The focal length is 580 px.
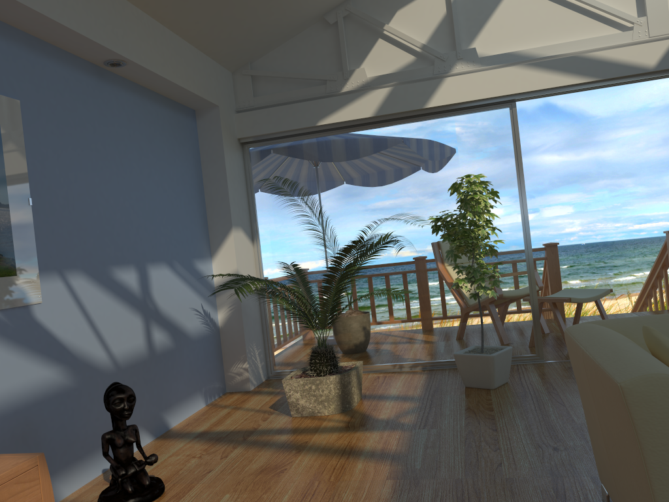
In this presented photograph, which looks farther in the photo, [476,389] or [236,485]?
[476,389]

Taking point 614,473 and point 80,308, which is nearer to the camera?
point 614,473

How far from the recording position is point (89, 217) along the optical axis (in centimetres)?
308

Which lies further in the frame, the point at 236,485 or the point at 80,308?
the point at 80,308

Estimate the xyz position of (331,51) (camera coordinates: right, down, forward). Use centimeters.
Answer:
(-2, -160, 465)

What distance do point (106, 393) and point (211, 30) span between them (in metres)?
2.60

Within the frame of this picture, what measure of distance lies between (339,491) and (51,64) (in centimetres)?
248

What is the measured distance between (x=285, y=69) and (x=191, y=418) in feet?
9.18

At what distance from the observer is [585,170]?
1034 cm

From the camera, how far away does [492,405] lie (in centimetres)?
339

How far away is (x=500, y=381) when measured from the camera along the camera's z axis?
378 cm

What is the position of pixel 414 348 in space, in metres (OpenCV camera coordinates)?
(0.63, 0.77, 4.58)

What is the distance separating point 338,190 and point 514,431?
242 centimetres

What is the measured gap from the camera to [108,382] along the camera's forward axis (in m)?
3.10

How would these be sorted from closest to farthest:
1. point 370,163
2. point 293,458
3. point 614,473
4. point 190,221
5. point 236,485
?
point 614,473
point 236,485
point 293,458
point 190,221
point 370,163

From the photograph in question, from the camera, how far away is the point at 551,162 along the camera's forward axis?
10493 mm

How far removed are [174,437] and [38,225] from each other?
1.50m

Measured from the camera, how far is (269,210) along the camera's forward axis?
4825mm

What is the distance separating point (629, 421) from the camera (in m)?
1.36

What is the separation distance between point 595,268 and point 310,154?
7.51 metres

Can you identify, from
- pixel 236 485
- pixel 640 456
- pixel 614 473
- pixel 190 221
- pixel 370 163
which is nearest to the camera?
pixel 640 456

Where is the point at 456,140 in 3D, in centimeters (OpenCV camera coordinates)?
(95, -85, 447)

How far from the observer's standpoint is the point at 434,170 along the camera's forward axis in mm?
4515
